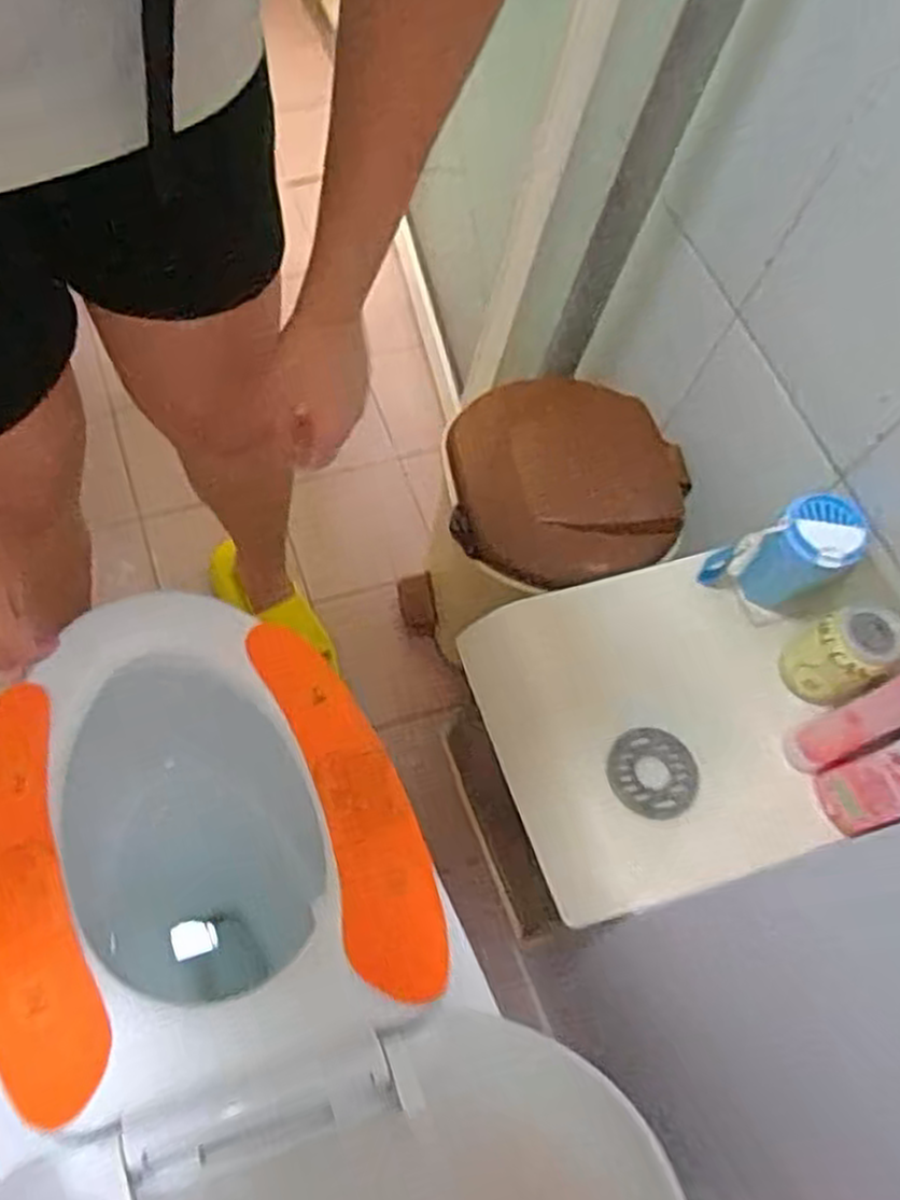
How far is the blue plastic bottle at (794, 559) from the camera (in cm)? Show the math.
Edge pixels: (707, 587), (849, 499)
Real size ~ 15.7 cm
Size in pixels = sqrt((849 - 707)**2 + (587 - 499)**2) = 167 px
Focal length ~ 840 px
Depth = focal length * real size / size in pixels = 840 * 15.7 / 167 = 79.0 cm
